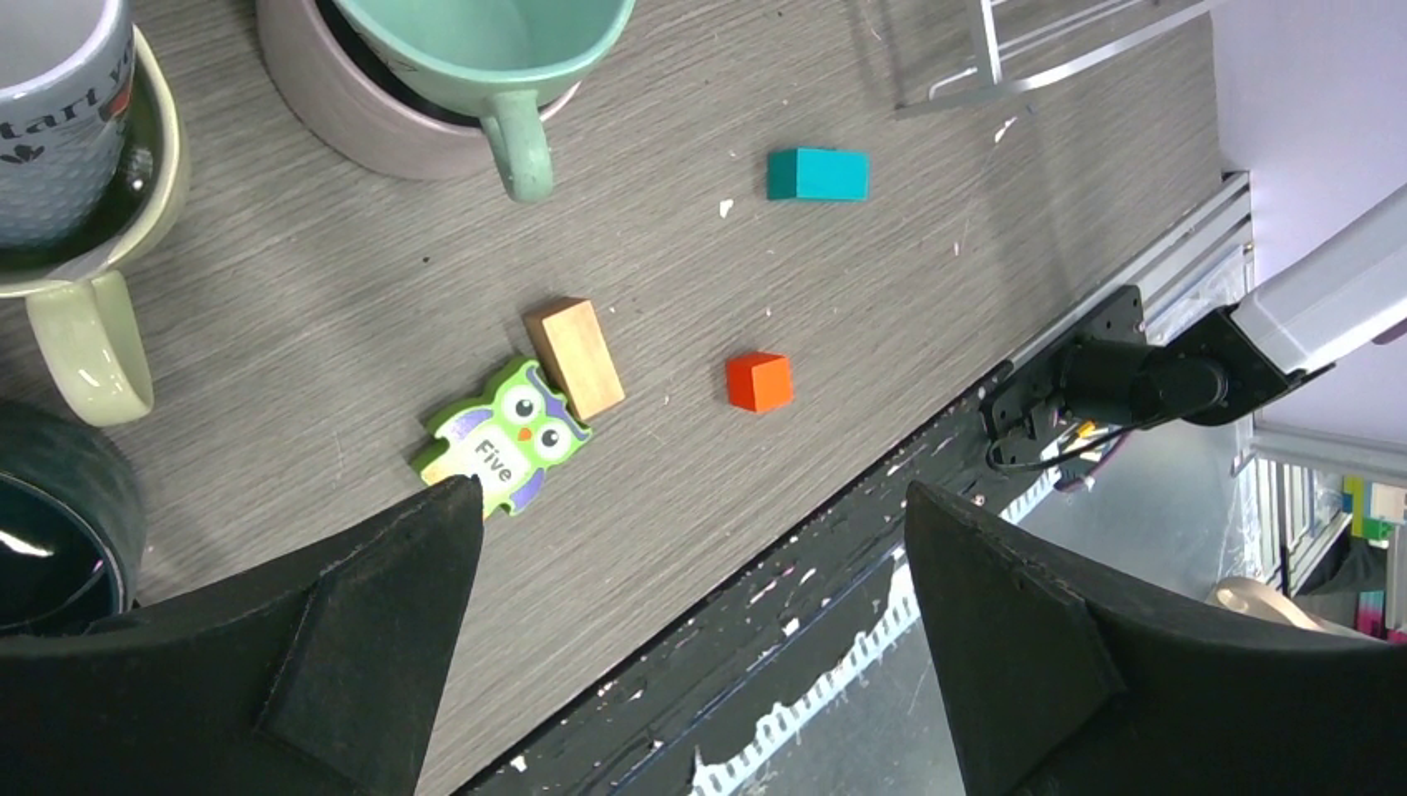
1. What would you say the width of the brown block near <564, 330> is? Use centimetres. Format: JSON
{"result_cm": 2.8}
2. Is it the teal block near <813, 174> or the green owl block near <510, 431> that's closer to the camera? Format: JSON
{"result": "green owl block"}
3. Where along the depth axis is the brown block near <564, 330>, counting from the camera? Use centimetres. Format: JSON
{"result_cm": 31.5}
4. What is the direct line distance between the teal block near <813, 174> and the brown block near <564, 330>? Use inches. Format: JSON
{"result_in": 6.2}
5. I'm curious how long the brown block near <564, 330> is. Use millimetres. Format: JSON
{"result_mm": 53}
